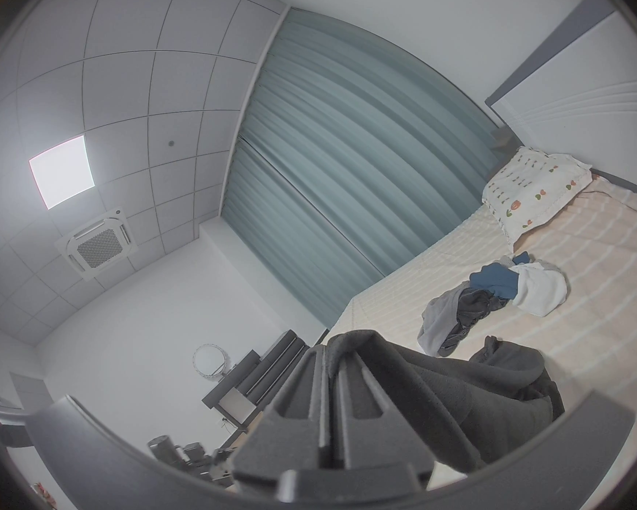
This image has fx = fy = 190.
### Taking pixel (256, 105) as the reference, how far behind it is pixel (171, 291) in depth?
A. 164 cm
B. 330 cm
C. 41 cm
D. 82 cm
D

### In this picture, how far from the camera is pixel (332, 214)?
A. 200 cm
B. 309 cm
A

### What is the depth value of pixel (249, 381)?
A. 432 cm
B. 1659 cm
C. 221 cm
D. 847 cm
C

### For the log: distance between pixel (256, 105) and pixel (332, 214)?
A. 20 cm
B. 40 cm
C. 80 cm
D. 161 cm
D

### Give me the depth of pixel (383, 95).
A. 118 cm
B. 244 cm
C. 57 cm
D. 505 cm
A

